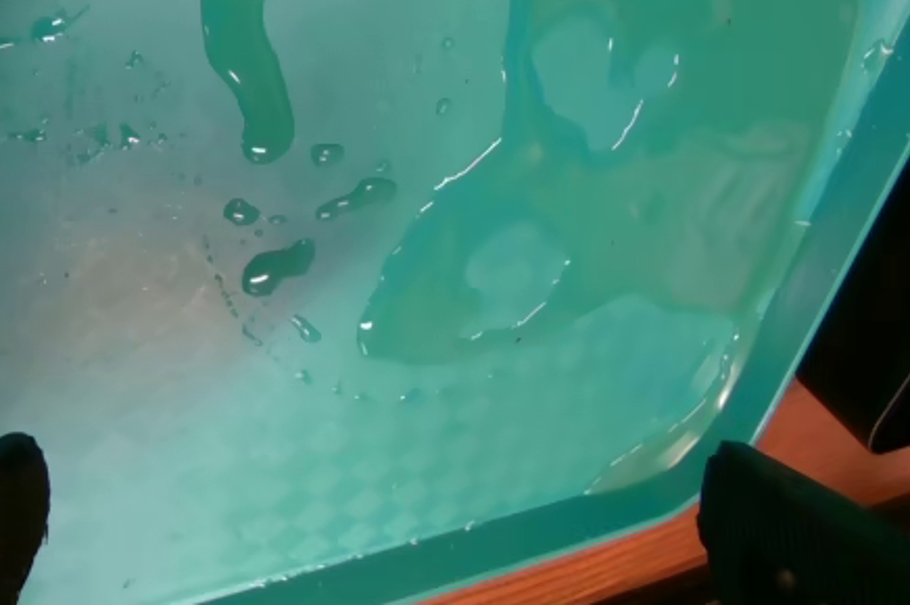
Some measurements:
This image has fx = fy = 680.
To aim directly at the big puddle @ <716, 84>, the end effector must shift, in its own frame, up.
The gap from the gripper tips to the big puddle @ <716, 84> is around 17.2 centimetres.
